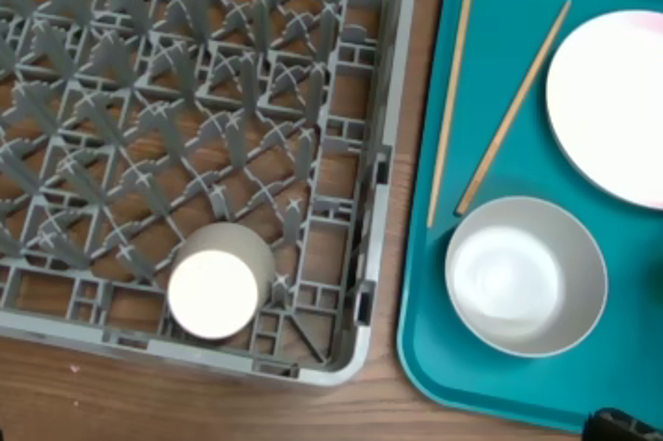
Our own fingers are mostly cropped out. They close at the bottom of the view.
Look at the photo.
Query: Estimate the straight-line distance from the gripper tips to the dish rack seen at 49,285.
A. 42 cm
B. 65 cm
Result: A
Query: what depth is the cup seen at 216,293 at
A. 37 cm
B. 18 cm
C. 77 cm
D. 9 cm
Result: A
Query: How far do I need to slide sideways to line up with the cup seen at 216,293?
A. left by 5 cm
B. right by 5 cm
Result: A
